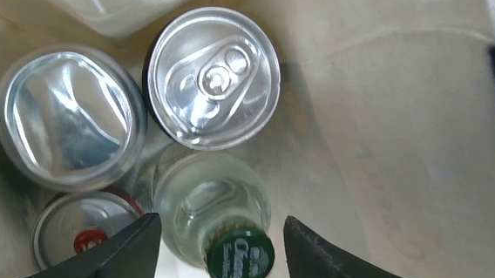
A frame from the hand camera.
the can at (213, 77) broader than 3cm Yes.
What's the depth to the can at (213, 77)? Approx. 13.4cm.
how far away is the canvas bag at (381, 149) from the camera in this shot Approx. 10.7cm.
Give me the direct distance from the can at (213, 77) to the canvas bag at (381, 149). Approx. 6.7cm.
